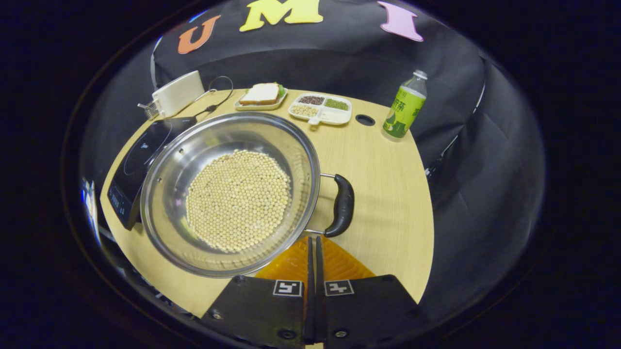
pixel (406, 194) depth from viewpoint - 9.5 inches.
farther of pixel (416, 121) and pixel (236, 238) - Pixel (416, 121).
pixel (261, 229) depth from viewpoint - 7.5 inches.
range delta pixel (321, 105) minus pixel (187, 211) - 7.4 inches.
